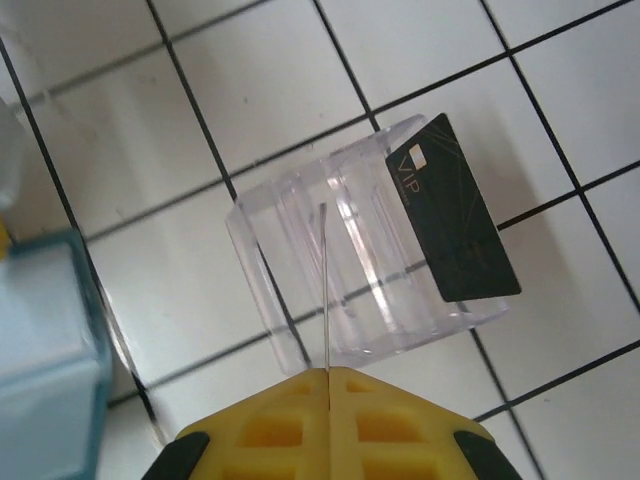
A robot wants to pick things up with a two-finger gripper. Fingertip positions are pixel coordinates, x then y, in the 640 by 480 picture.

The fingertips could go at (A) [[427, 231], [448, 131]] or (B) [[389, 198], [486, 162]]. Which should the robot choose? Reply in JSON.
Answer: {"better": "B", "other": "slips"}

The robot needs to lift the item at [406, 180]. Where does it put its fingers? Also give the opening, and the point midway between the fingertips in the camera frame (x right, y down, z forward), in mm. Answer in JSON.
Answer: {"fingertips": [[389, 207], [501, 189]], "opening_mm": 57, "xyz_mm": [63, -23, 198]}

